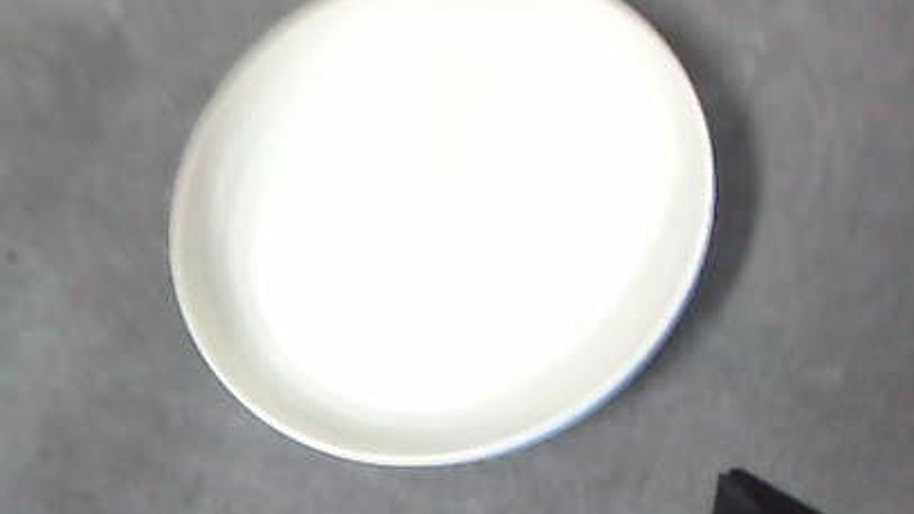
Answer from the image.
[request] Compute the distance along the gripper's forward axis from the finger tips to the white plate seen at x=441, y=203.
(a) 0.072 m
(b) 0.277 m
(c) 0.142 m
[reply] b
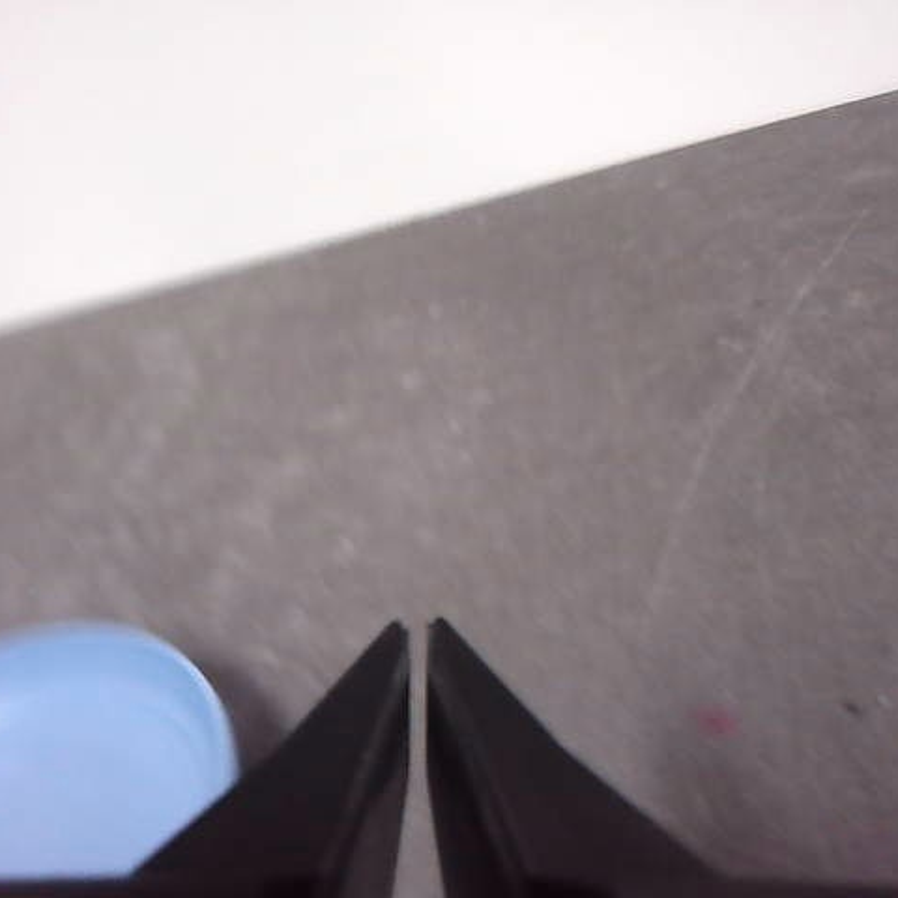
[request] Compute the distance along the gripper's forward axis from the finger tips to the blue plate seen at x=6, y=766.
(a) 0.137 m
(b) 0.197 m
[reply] a
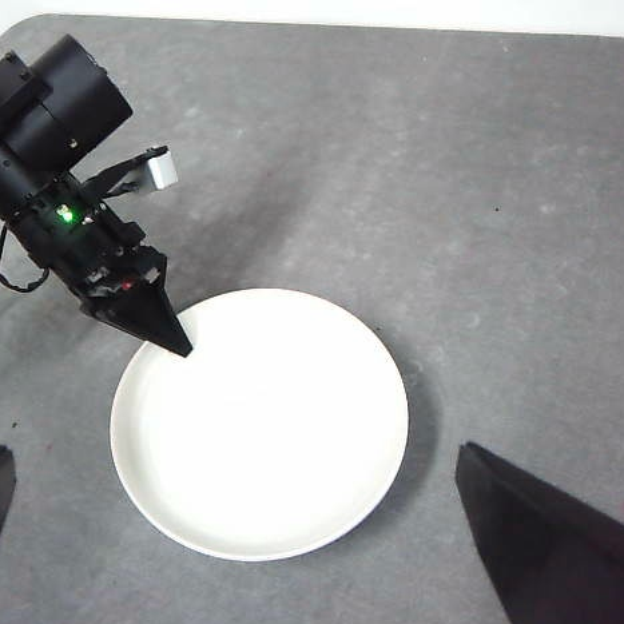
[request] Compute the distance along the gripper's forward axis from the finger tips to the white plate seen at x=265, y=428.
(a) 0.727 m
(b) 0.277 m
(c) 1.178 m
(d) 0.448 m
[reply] b
